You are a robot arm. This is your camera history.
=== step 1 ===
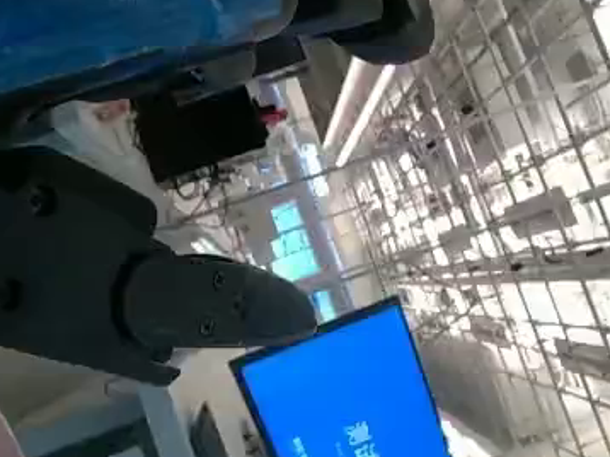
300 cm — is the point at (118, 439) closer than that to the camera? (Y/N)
Y
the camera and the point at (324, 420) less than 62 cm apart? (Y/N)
N
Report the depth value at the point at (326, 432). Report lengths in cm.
123
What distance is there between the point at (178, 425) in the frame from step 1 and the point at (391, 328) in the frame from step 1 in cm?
42
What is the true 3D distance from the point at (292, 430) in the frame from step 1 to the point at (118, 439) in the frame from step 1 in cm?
31
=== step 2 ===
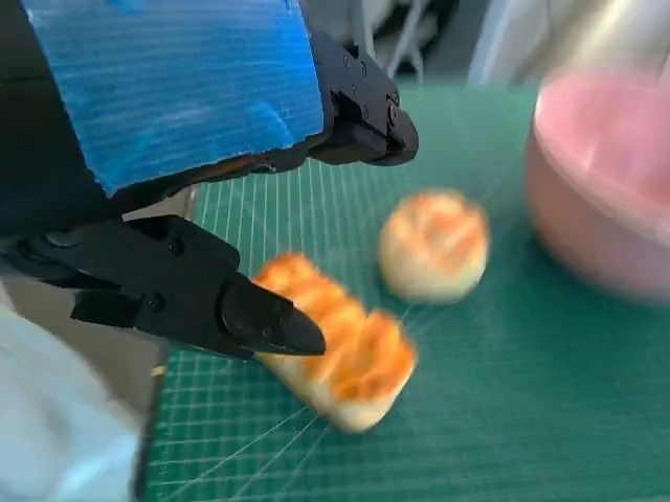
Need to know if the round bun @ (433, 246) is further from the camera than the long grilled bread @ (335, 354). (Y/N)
Y
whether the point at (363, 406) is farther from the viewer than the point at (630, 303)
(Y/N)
N
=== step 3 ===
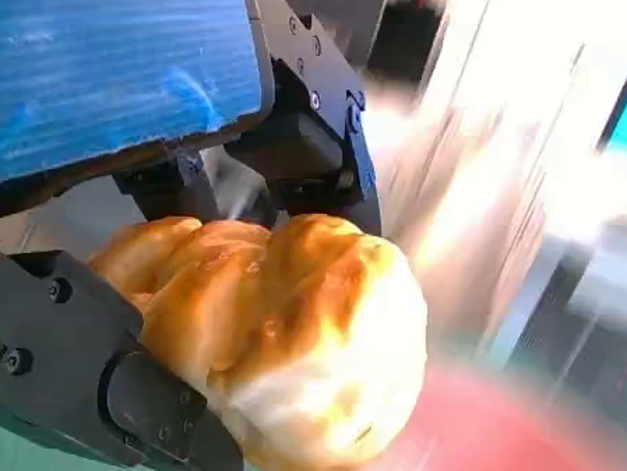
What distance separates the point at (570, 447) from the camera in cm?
38
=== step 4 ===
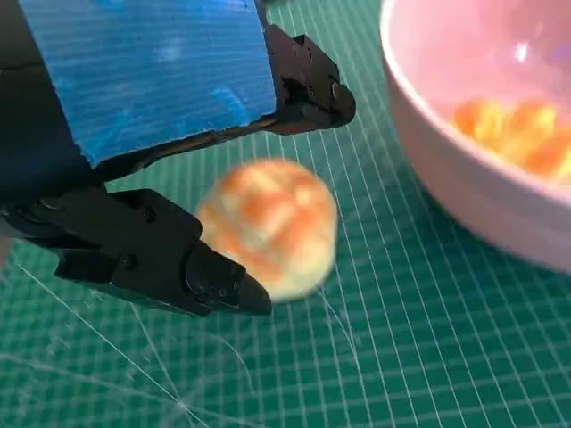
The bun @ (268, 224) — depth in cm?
16
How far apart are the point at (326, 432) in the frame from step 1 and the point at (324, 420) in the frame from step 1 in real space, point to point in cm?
2
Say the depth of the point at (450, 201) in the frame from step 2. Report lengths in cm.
28
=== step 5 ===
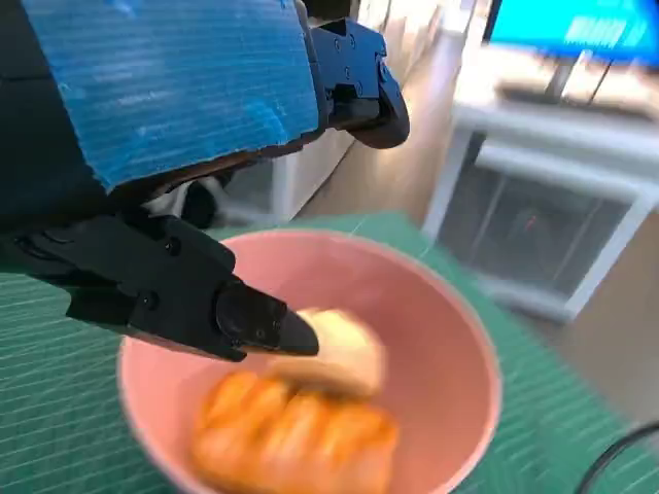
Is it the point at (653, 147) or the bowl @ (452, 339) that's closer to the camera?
bowl @ (452, 339)
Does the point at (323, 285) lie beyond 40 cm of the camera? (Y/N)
N
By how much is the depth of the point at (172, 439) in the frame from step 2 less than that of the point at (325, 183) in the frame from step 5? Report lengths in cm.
145
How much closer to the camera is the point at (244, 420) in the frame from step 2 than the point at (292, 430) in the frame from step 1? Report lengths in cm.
100
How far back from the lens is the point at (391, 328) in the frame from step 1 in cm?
125
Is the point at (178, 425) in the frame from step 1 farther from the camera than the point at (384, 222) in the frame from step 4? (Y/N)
Y
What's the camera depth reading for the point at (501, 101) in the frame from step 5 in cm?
93
